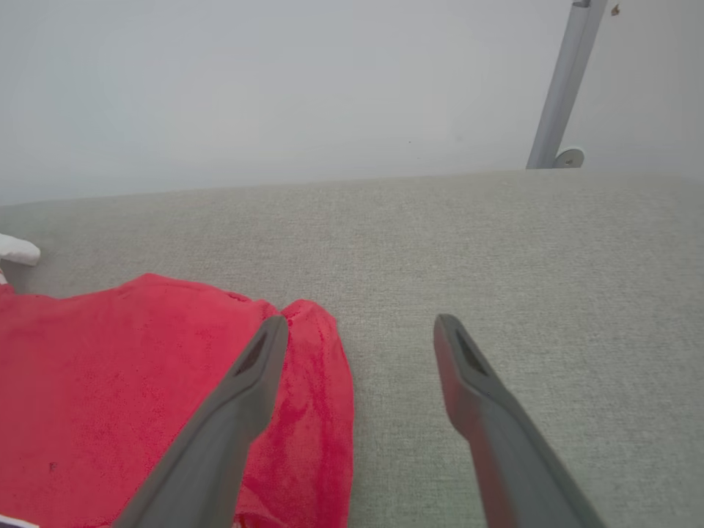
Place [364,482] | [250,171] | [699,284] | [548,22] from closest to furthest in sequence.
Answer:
[364,482] → [699,284] → [548,22] → [250,171]

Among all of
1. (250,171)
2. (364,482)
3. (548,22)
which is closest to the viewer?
(364,482)

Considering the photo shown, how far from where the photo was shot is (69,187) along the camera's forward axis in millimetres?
538

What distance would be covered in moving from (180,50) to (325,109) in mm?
183

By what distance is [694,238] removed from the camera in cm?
27.8

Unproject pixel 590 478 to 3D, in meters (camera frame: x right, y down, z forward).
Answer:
(0.116, 0.104, 0.171)

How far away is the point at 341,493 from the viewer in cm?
16.6

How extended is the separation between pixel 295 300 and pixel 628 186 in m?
0.326

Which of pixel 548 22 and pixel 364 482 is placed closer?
pixel 364 482

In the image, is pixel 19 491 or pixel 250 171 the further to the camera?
pixel 250 171

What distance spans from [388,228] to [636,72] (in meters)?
0.442

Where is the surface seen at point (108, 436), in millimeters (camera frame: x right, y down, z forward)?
(-131, 94, 192)

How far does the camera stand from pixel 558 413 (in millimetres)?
193

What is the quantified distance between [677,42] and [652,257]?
0.374 meters

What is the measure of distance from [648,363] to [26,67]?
2.236ft

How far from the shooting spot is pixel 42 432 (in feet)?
0.643

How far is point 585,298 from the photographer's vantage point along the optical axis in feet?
0.800

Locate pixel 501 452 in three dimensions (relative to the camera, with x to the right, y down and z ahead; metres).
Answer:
(0.028, 0.035, 0.067)

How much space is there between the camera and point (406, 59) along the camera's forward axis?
43.0cm

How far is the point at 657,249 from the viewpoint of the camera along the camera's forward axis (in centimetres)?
27.2

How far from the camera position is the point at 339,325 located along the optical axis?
0.781 ft

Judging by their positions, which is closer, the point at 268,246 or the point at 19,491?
the point at 19,491

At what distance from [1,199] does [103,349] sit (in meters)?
0.532
